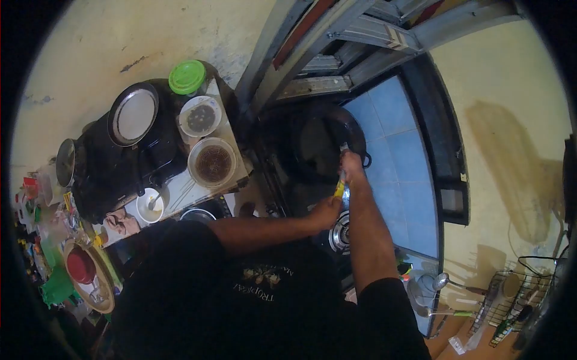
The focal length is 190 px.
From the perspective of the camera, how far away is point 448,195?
48.6 centimetres

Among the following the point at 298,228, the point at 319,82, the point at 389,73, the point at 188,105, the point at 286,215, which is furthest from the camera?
the point at 286,215

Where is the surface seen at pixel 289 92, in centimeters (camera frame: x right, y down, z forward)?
(-2.0, -31.3, 60.5)

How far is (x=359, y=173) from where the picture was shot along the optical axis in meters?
0.456

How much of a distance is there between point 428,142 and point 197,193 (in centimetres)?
81.5

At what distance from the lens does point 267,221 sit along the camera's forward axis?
0.367 meters

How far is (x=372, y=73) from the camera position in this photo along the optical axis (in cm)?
55.3

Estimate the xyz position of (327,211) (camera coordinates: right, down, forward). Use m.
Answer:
(0.077, 0.070, 0.428)

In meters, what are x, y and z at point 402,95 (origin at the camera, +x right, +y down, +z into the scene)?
(0.360, -0.289, 0.497)

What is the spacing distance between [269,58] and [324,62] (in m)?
0.300

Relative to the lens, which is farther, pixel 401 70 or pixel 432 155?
pixel 432 155

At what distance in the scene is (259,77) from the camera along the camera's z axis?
55.0cm

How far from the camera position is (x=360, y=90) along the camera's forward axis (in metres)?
0.658

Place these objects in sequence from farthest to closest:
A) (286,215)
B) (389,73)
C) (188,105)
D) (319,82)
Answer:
(286,215), (319,82), (188,105), (389,73)

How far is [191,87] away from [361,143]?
25.92 inches

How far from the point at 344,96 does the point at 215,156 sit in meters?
0.575

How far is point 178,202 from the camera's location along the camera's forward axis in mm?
574

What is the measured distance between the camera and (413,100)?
18.38 inches

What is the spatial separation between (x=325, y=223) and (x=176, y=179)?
0.537 metres

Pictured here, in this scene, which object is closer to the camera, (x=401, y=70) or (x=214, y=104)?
(x=401, y=70)

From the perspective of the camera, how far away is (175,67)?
42.8 centimetres

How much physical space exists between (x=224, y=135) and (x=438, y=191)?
791 millimetres

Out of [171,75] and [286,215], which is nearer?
[171,75]
